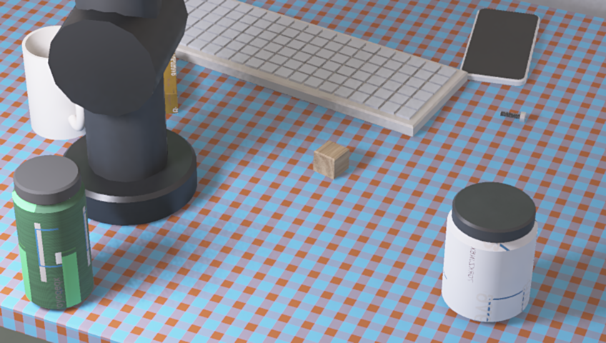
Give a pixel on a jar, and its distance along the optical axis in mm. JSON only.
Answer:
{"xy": [53, 231], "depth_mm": 1313}

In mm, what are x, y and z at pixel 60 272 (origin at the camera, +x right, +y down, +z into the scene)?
(-214, 89, 1340)

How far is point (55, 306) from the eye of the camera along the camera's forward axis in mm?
1361

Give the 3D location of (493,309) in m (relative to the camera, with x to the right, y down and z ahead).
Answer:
(0.169, 0.122, 1.345)

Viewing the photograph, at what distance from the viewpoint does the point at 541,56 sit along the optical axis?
1.734 m

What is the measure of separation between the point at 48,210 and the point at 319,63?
47.6 centimetres

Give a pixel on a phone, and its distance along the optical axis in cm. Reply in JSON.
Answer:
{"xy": [501, 46], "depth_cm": 173.4}

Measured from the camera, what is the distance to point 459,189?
1.525 metres

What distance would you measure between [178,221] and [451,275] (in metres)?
0.288

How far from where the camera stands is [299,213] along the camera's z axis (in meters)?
1.490

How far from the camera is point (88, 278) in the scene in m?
1.369

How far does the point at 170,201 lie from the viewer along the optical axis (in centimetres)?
147.1

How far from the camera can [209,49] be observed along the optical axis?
170.7 centimetres

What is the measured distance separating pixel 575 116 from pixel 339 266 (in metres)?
0.365

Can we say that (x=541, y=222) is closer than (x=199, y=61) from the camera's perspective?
Yes

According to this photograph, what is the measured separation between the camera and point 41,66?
1.540 metres

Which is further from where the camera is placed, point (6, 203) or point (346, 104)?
point (346, 104)

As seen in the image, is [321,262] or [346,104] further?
[346,104]

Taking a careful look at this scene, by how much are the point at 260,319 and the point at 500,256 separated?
0.732ft
